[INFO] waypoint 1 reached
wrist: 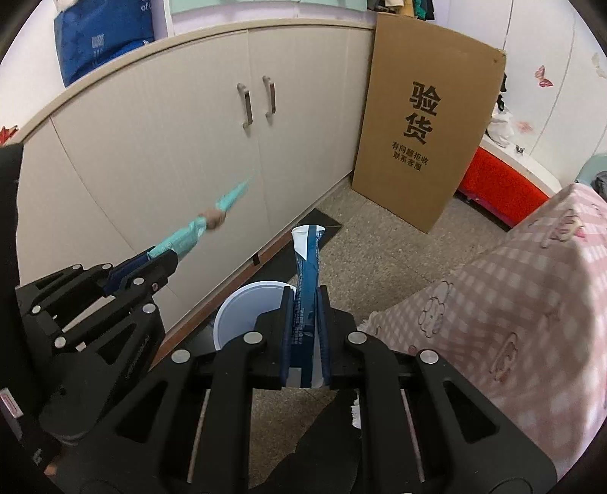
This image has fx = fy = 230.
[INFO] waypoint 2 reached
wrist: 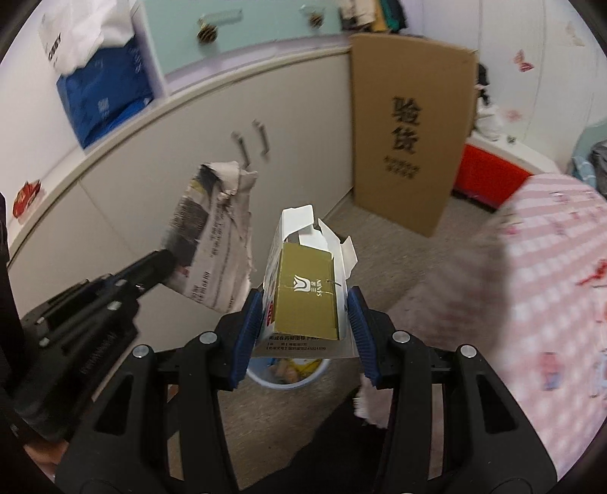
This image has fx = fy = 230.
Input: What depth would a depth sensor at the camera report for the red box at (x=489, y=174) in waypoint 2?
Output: ~34.8 in
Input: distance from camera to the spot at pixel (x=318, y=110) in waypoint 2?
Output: ~27.1 in
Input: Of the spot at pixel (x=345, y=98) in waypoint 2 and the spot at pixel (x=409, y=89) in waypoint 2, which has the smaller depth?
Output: the spot at pixel (x=409, y=89) in waypoint 2
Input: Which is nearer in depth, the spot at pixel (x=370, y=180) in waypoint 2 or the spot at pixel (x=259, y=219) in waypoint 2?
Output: the spot at pixel (x=259, y=219) in waypoint 2
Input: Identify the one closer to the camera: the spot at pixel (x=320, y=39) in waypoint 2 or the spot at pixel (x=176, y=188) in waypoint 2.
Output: the spot at pixel (x=176, y=188) in waypoint 2
